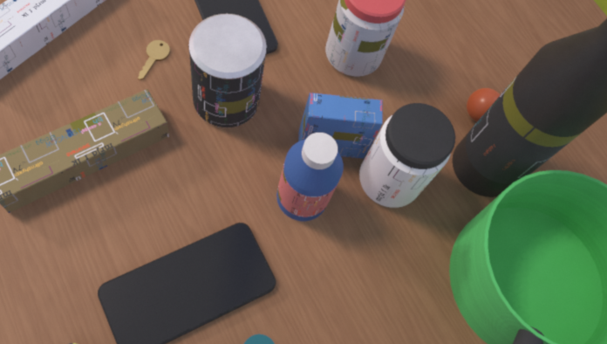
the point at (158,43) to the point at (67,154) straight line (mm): 176
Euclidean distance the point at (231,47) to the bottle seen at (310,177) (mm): 147
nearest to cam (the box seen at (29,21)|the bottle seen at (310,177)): bottle
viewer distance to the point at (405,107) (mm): 561
